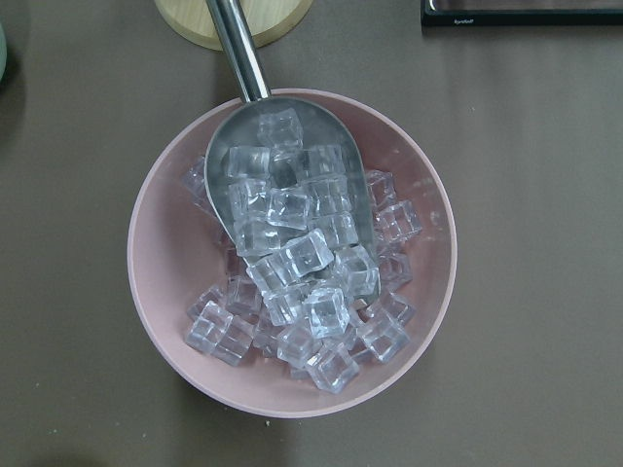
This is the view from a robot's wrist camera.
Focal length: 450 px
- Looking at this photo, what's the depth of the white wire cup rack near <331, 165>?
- white wire cup rack not visible
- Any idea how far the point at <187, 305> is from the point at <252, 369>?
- ~6.3 cm
